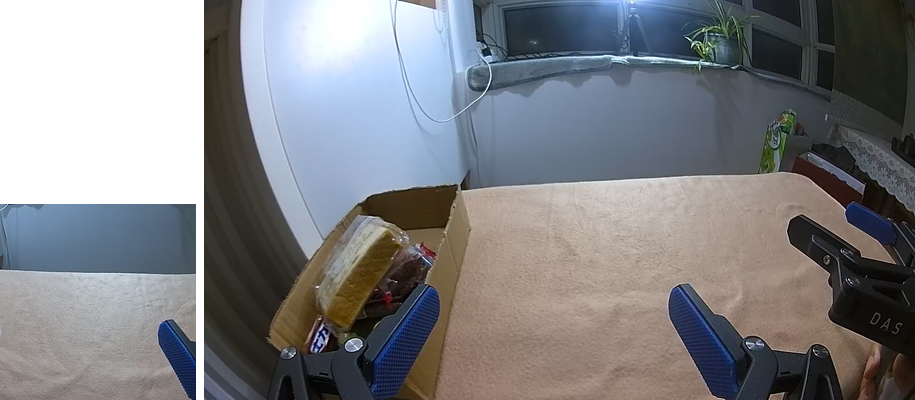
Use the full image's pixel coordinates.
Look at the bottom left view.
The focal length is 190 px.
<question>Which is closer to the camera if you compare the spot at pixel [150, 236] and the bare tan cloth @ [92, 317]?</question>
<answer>The bare tan cloth @ [92, 317], I think.</answer>
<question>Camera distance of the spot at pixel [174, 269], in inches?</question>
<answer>I'd estimate 34.1 inches.</answer>
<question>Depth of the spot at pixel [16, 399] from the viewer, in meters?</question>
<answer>It's 0.185 meters away.</answer>
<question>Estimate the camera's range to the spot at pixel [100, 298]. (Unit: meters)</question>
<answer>It's about 0.355 meters away.</answer>
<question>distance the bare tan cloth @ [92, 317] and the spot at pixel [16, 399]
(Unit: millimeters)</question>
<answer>approx 174 millimeters</answer>
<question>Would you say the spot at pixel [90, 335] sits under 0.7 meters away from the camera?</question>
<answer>Yes</answer>
